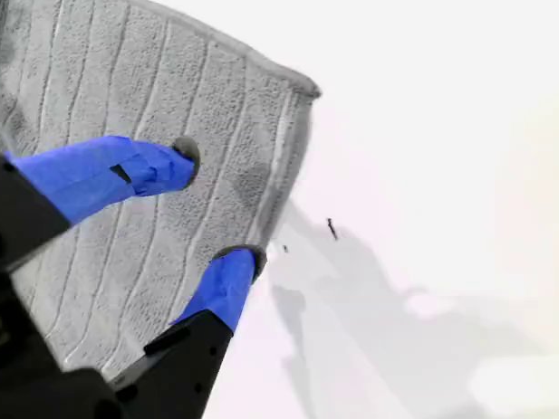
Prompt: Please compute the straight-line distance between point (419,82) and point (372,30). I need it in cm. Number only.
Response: 2.7

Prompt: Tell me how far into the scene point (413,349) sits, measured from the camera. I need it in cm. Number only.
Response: 15.6

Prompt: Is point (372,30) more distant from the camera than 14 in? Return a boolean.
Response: false

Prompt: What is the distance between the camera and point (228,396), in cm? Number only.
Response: 19.0

